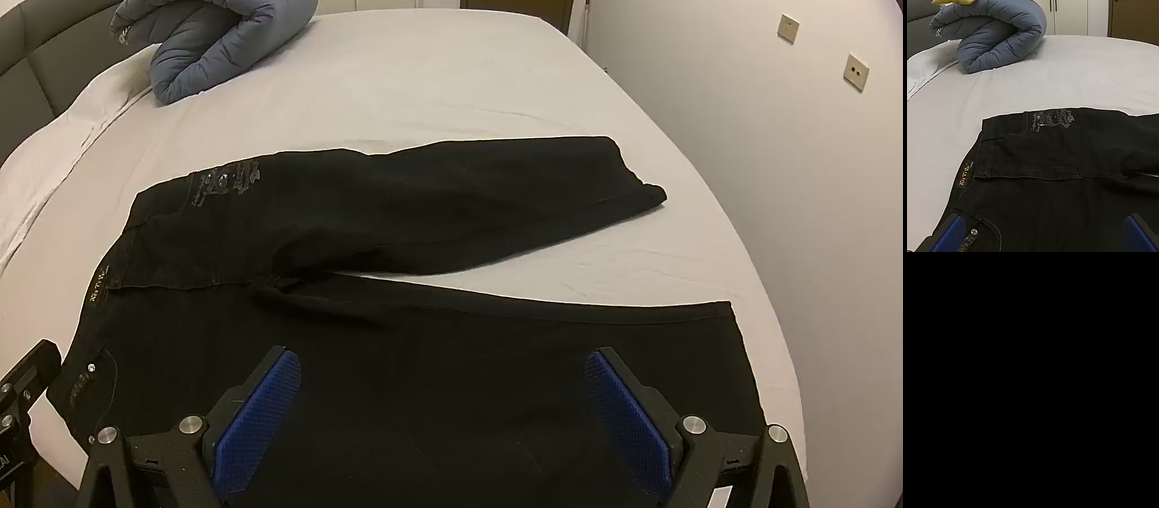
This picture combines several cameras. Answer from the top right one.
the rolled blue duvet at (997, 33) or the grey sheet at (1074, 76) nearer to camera The grey sheet
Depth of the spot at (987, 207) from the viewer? 29.8 cm
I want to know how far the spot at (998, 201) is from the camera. 30.8 cm
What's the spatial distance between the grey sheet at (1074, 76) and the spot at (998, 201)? 54.6 cm
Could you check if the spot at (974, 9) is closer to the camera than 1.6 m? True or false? True
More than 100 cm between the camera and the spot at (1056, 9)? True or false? True
